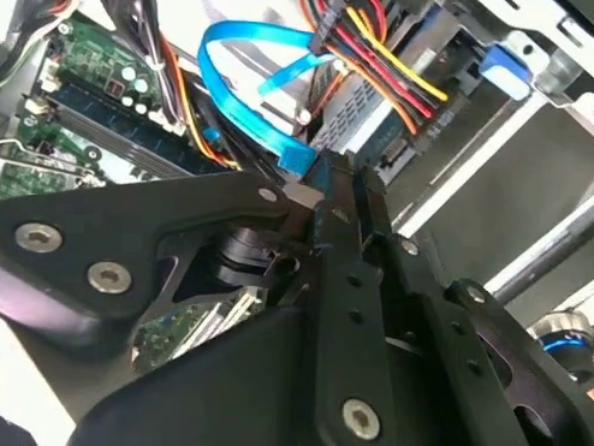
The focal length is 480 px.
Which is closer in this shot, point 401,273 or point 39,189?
point 401,273

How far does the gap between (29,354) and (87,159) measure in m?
0.300

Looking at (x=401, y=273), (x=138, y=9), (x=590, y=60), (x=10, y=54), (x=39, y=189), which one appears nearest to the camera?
(x=401, y=273)

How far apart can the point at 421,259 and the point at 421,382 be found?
0.044m

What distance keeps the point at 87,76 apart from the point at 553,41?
0.271 meters

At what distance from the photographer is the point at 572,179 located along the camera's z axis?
0.196 metres

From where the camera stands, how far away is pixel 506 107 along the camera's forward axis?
0.164 metres

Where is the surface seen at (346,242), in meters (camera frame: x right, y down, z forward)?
(0.011, 0.004, 0.107)

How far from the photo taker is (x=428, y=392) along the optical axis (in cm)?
8.2

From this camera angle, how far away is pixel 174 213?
93 mm

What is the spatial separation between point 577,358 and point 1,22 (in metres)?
0.473

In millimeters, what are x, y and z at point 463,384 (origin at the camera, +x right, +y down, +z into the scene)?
(27, 26, 77)

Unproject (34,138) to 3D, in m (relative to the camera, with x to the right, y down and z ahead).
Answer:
(-0.179, -0.057, 0.328)

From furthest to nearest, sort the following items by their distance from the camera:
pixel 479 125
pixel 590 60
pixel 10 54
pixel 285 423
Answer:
pixel 10 54 → pixel 479 125 → pixel 590 60 → pixel 285 423

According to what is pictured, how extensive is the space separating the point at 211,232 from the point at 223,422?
45mm

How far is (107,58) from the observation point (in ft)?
0.971

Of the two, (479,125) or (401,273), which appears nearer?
(401,273)

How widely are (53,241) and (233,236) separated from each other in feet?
0.130

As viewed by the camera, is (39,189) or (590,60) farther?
(39,189)

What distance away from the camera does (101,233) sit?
3.18 inches

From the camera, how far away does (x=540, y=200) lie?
0.214 m

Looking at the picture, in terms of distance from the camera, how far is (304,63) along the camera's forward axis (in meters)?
0.242

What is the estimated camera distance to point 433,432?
75mm
